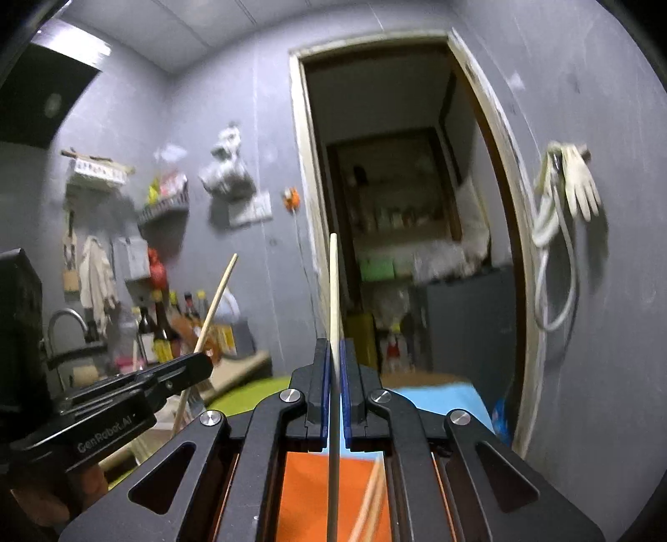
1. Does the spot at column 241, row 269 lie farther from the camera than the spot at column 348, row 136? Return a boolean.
False
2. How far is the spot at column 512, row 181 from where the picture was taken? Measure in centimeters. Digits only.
66.9
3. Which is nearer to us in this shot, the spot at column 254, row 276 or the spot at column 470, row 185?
spot at column 254, row 276
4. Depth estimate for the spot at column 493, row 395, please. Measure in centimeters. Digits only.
100.1
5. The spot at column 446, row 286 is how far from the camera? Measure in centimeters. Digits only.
104.7
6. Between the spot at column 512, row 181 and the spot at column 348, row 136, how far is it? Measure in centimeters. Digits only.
165.1
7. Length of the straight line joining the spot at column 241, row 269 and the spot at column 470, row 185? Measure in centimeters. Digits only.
137.7
